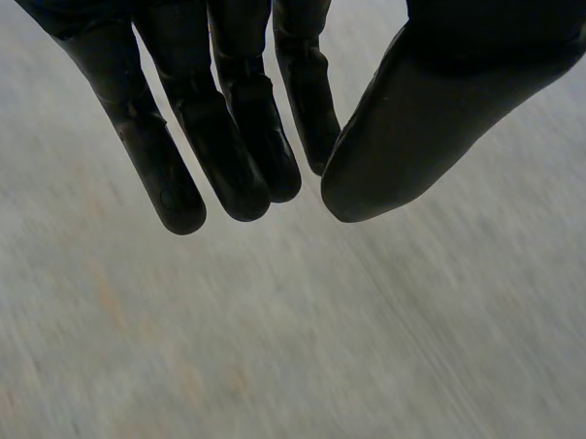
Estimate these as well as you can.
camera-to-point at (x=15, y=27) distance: 25.7in
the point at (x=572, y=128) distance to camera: 27.8in
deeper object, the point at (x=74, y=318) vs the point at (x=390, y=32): the point at (x=390, y=32)
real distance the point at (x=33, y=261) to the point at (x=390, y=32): 28.6in
